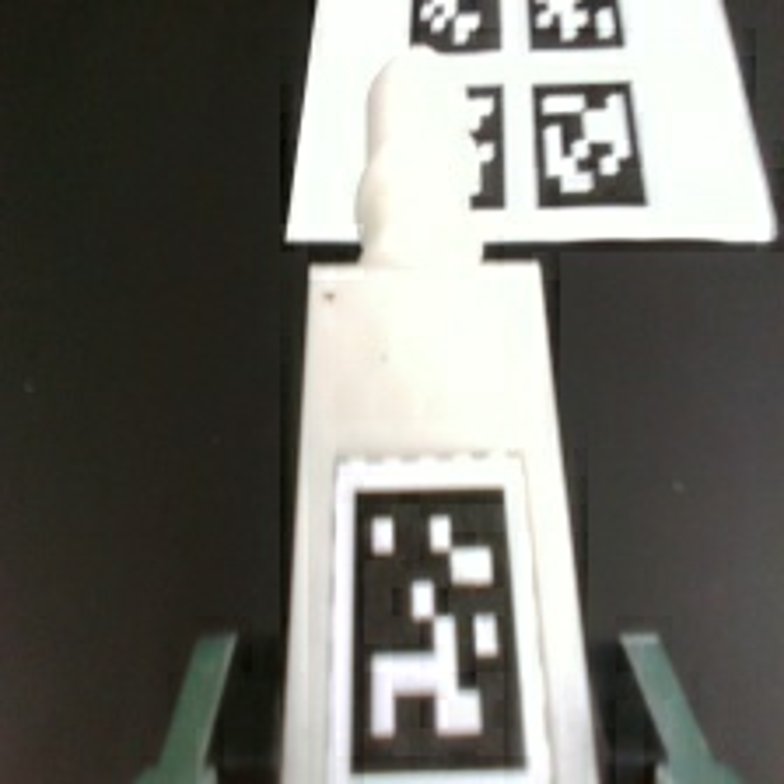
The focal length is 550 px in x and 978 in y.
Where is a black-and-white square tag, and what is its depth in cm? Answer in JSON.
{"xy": [586, 134], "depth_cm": 26.1}
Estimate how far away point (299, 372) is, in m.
0.230
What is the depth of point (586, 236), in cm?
24.1
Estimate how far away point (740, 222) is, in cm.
23.7
